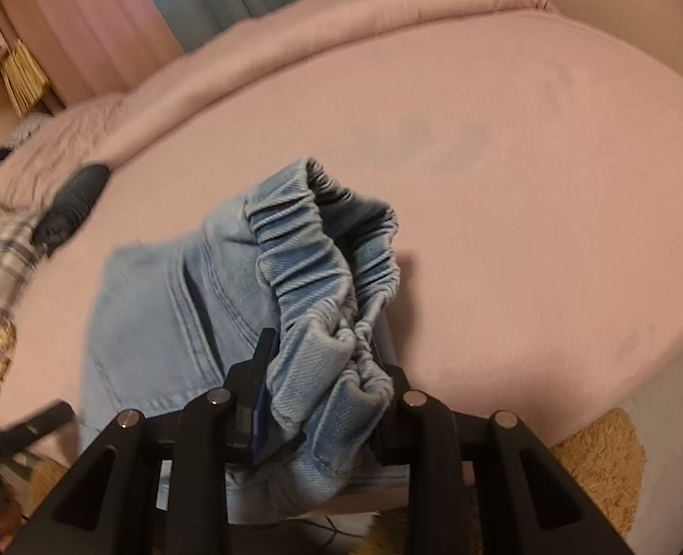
Next, the distance between pixel 350,145 and the gathered elastic waistband at 333,256.
a. 0.11m
b. 0.20m

b

So is pixel 384,413 further from the camera than 0.03m, would you say?
a. Yes
b. No

a

Estimate the distance from the camera to the gathered elastic waistband at 333,256.
a. 0.07m
b. 0.10m
c. 0.03m
d. 0.05m

b

Who's closer to the camera, pixel 332,431 or pixel 184,65?
a. pixel 332,431
b. pixel 184,65

a

what is distance of pixel 101,55 to the camera
a. 0.88m
b. 0.49m
c. 1.56m
d. 2.78m

a

How much farther from the camera is pixel 350,145 than pixel 338,224?
a. 0.31m
b. 0.15m

b

In this picture, how far from the camera is pixel 298,420?
a. 0.03m
b. 0.04m
c. 0.08m

c

I'm wondering how far pixel 298,420 is from pixel 184,65.
a. 2.08m
b. 0.83m
c. 1.31m

c

